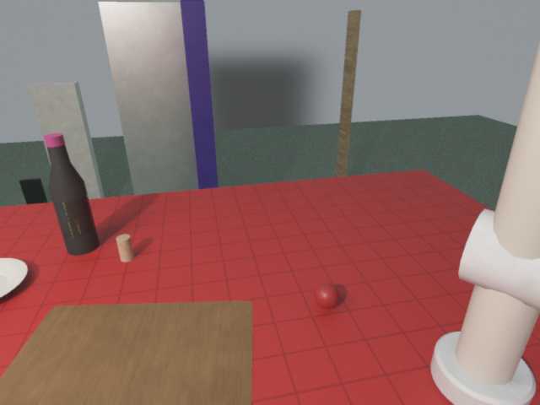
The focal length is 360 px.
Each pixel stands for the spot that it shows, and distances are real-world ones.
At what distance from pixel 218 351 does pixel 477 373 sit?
1.039ft

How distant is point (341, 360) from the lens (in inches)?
18.84

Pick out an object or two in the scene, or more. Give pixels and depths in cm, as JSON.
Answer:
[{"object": "cylinder", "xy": [125, 248], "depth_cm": 67.2}, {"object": "bottle", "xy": [70, 199], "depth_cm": 65.7}]

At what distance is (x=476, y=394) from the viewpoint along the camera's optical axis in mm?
396

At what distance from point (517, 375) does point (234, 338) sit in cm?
34.8

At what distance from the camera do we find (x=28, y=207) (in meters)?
0.895

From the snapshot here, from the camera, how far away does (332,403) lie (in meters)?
0.424

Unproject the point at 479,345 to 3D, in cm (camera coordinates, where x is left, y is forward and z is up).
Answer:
(-23.0, 39.7, -15.7)

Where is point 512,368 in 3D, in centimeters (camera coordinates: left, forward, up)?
(-26.6, 39.6, -18.2)

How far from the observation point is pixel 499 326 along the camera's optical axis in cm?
37.5

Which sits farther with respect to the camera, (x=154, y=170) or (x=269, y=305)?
(x=154, y=170)

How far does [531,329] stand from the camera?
374mm

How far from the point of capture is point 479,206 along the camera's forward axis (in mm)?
887

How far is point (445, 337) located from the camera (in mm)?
467

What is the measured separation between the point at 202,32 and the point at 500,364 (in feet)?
4.154

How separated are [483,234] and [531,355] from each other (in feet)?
0.838

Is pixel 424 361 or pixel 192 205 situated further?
pixel 192 205

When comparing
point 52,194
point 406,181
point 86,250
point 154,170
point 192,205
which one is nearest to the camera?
point 52,194
